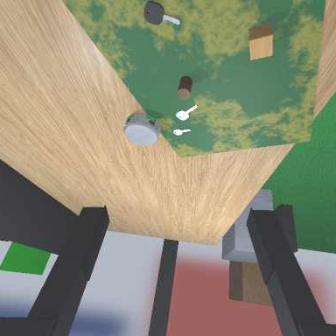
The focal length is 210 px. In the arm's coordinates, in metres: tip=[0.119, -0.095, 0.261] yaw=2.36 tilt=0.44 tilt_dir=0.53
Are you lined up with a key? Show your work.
Key: pixel (158, 14)
Spot straight below the gripper: (207, 4)
Gap right in the image ≈ -0.069 m
Gap up in the image ≈ -0.015 m
Image right, in the arm's axes = (cos(yaw), sin(yaw)) = (cos(2.36), sin(2.36)) = (-0.710, 0.704)
Image up, in the arm's axes = (-sin(yaw), cos(yaw)) = (-0.704, -0.710)
Move = gap right · image right + gap up · image up = -0.069 · (-0.710, 0.704) + (-0.015) · (-0.704, -0.710) = (0.060, -0.038) m
Target = tip + move = (0.119, -0.095) + (0.060, -0.038) = (0.179, -0.133) m
Distance to move = √(0.060² + (-0.038)²) = 0.071 m
Lined up (within 0.02 m)? 0.071 ≥ 0.02, so no
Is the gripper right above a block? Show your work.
Block: pixel (261, 41)
Spot straight below the gripper: (207, 4)
Gap right in the image ≈ 0.078 m
Gap up in the image ≈ -0.026 m
Image right, in the arm's axes = (cos(yaw), sin(yaw)) = (cos(2.36), sin(2.36)) = (-0.710, 0.704)
Image up, in the arm's axes = (-sin(yaw), cos(yaw)) = (-0.704, -0.710)
Move = gap right · image right + gap up · image up = 0.078 · (-0.710, 0.704) + (-0.026) · (-0.704, -0.710) = (-0.037, 0.073) m
Target = tip + move = (0.119, -0.095) + (-0.037, 0.073) = (0.082, -0.022) m
Distance to move = √((-0.037)² + 0.073²) = 0.082 m
Lined up (within 0.02 m)? 0.082 ≥ 0.02, so no
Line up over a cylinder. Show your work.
Cylinder: pixel (184, 88)
Spot straight below the gripper: (207, 4)
Gap right in the image ≈ -0.024 m
Gap up in the image ≈ -0.114 m
Image right, in the arm's axes = (cos(yaw), sin(yaw)) = (cos(2.36), sin(2.36)) = (-0.710, 0.704)
Image up, in the arm's axes = (-sin(yaw), cos(yaw)) = (-0.704, -0.710)
Move = gap right · image right + gap up · image up = -0.024 · (-0.710, 0.704) + (-0.114) · (-0.704, -0.710) = (0.097, 0.064) m
Target = tip + move = (0.119, -0.095) + (0.097, 0.064) = (0.216, -0.031) m
Distance to move = √(0.097² + 0.064²) = 0.116 m
Already lined up (within 0.02 m)? 0.116 ≥ 0.02, so no
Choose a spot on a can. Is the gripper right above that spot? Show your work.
Can: pixel (142, 128)
Spot straight below the gripper: (207, 4)
Gap right in the image ≈ -0.118 m
Gap up in the image ≈ -0.236 m
Image right, in the arm's axes = (cos(yaw), sin(yaw)) = (cos(2.36), sin(2.36)) = (-0.710, 0.704)
Image up, in the arm's axes = (-sin(yaw), cos(yaw)) = (-0.704, -0.710)
Move = gap right · image right + gap up · image up = -0.118 · (-0.710, 0.704) + (-0.236) · (-0.704, -0.710) = (0.250, 0.084) m
Target = tip + move = (0.119, -0.095) + (0.250, 0.084) = (0.369, -0.011) m
Distance to move = √(0.250² + 0.084²) = 0.264 m
Lined up (within 0.02 m)? 0.264 ≥ 0.02, so no
